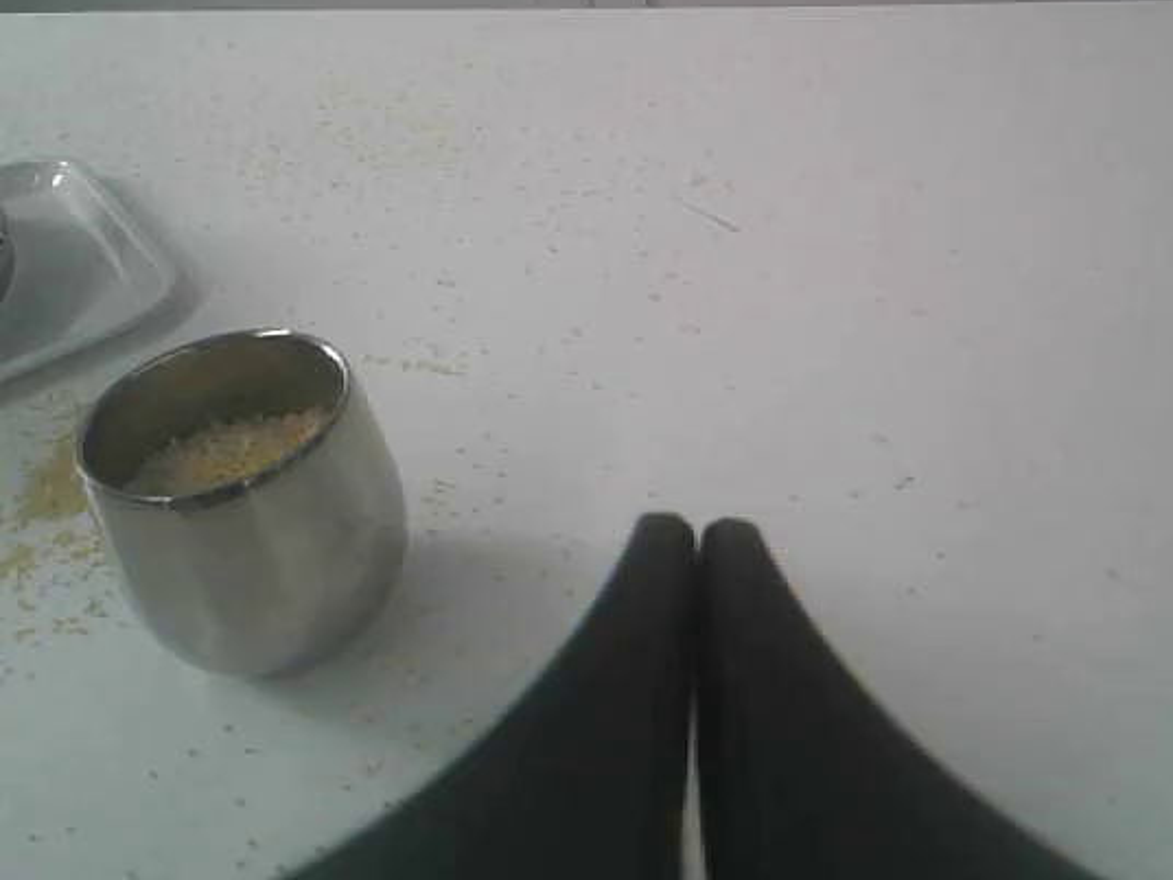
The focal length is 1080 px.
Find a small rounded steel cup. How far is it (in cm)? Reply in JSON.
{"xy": [246, 498], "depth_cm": 27.1}
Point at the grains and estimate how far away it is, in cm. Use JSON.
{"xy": [219, 447], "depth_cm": 31.1}
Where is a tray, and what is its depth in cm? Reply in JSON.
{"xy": [77, 270], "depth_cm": 49.8}
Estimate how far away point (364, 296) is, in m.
0.463
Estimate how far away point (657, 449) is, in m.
0.371
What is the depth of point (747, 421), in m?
0.380
